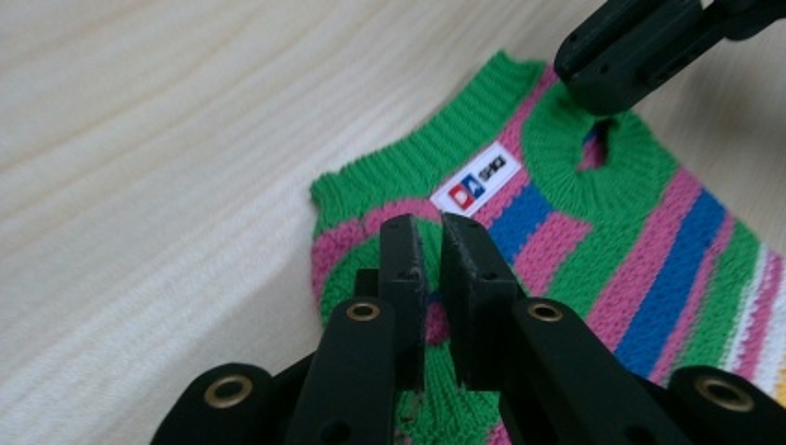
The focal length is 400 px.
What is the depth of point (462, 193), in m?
0.138
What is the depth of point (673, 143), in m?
0.189
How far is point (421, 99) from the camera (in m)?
0.166
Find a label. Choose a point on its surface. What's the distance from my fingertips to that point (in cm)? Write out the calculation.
Where the fingertips would meet: at (427, 249), depth ~ 11.4 cm
Label: at (473, 186), depth ~ 14.1 cm
Forward = object depth - fingertip depth = 14.1 - 11.4 = 2.7 cm
Right of the fingertips ~ 1.9 cm
Down from the fingertips ~ -2.0 cm
Total distance = sqrt(forward**2 + right**2 + down**2) = sqrt(2.7**2 + 1.9**2 + (-2.0)**2) = 3.9 cm
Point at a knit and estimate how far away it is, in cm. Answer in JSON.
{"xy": [623, 243], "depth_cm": 15.1}
